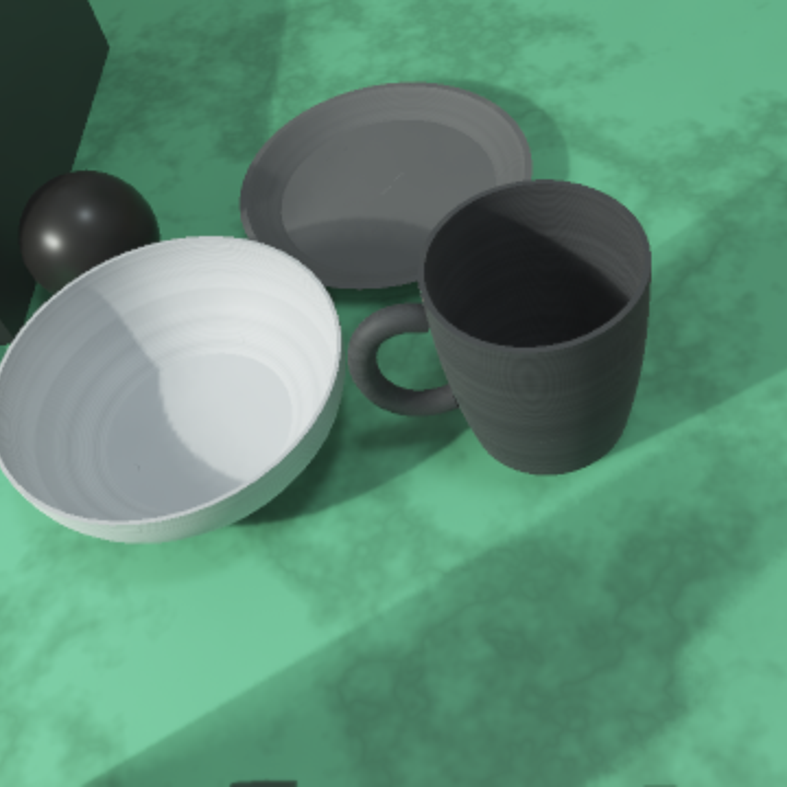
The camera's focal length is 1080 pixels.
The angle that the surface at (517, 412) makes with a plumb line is 4°.
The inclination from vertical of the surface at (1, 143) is 0°.
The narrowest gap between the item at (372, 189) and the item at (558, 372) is 0.04 meters.
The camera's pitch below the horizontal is 52°.
